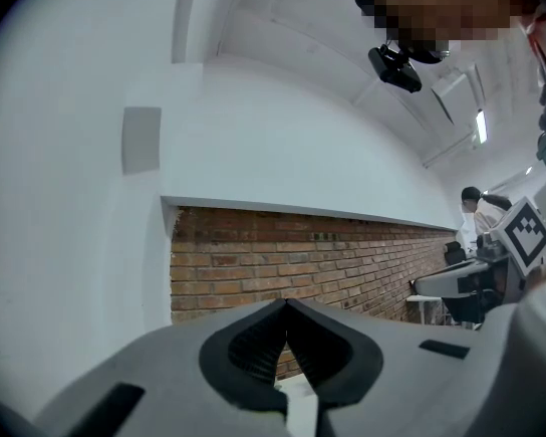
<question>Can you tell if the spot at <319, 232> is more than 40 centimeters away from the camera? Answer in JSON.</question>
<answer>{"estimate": true}</answer>
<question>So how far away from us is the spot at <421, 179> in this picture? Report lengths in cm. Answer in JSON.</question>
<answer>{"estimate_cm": 173.7}</answer>
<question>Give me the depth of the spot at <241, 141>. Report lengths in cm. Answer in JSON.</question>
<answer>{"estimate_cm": 69.8}</answer>
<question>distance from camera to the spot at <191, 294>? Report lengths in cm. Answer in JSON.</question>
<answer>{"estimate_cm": 54.0}</answer>
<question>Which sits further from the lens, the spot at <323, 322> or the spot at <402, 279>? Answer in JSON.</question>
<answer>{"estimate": "spot at <402, 279>"}</answer>
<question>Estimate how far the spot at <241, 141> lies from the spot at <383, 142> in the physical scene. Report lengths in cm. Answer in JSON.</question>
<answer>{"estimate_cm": 187.3}</answer>
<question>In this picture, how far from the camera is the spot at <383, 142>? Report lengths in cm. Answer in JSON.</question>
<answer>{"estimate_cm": 152.9}</answer>
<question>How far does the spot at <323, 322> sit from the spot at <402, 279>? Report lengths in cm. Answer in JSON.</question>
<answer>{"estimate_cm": 150.5}</answer>
